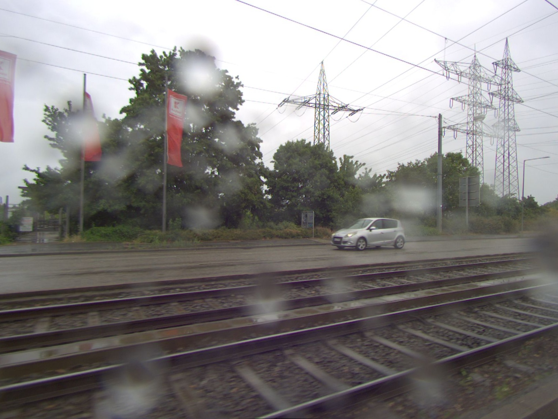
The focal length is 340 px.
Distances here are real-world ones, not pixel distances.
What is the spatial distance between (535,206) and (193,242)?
8028 cm

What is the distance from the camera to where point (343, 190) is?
33.5 metres

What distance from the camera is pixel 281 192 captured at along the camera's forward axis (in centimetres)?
2978

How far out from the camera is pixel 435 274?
9.71m

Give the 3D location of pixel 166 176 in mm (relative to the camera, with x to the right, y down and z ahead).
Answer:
(-7946, -2208, 24352)

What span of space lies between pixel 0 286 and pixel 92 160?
29.9ft

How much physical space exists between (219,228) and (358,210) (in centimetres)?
1169

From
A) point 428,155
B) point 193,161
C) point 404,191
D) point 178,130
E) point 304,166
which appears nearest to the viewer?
point 178,130

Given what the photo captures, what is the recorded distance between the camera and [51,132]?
2197cm

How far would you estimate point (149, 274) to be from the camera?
350 inches

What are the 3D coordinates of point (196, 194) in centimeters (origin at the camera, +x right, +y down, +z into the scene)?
(-607, -105, 2554)

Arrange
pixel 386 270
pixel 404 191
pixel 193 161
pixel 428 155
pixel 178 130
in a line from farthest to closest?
pixel 428 155
pixel 404 191
pixel 193 161
pixel 178 130
pixel 386 270

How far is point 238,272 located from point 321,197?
24.6 metres

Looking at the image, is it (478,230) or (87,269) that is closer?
(87,269)

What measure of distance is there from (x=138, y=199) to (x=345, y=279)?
1969cm

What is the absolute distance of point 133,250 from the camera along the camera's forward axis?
16.2 metres

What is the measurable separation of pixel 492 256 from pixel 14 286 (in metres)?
25.7

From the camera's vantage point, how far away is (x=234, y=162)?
29.0 meters

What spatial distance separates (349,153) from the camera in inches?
1452

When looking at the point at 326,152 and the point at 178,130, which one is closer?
the point at 178,130

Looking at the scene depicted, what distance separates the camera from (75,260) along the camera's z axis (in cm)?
1201

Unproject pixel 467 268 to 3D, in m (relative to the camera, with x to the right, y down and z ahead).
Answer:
(5.98, 1.79, 10.80)

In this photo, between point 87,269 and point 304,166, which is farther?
point 304,166
